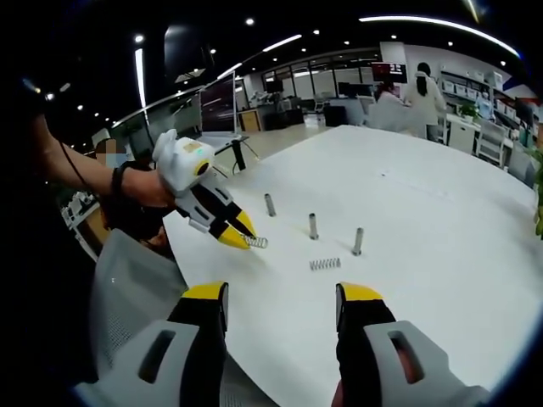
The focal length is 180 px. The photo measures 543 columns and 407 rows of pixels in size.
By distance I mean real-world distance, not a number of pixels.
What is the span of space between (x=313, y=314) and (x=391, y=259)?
0.166m

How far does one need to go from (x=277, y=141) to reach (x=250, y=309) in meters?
3.874

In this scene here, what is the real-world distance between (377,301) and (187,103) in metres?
6.629

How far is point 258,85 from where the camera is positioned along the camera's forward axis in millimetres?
5047

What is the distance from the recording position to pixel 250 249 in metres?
0.355

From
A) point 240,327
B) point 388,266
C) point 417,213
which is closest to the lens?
point 240,327

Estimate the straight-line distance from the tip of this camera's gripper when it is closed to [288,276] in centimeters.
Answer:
17.2

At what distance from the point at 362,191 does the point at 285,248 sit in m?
0.265

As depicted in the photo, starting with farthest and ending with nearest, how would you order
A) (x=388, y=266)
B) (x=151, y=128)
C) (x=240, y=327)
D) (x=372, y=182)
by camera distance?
1. (x=151, y=128)
2. (x=372, y=182)
3. (x=388, y=266)
4. (x=240, y=327)

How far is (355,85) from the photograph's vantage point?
4006 mm

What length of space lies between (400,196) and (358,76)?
5.811m

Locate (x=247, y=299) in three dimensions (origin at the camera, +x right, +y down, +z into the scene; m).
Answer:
(-0.051, 0.152, 0.263)

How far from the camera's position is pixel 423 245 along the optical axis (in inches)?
10.21

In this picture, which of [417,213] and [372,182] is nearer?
[417,213]

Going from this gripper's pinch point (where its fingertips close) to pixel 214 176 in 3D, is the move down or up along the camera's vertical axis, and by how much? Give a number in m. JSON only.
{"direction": "up", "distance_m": 0.111}

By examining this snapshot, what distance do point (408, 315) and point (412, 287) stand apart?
0.052m

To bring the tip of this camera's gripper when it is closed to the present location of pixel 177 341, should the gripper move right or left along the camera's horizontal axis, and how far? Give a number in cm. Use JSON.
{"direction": "left", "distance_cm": 4.2}

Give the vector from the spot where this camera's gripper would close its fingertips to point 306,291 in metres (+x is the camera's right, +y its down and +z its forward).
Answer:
(0.040, 0.071, 0.133)

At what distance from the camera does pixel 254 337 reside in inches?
8.13

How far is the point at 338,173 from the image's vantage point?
0.546 m

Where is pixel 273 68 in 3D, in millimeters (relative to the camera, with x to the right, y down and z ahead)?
(-168, -4682, 4721)

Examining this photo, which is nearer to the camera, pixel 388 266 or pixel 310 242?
pixel 388 266

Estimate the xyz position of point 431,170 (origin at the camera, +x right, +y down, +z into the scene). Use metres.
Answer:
(0.544, -0.129, 0.456)

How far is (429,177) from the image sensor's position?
428 mm

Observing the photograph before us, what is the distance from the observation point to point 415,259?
0.243 metres

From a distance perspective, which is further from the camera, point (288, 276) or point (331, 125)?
point (331, 125)

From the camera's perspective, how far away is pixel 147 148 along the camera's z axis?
464.9cm
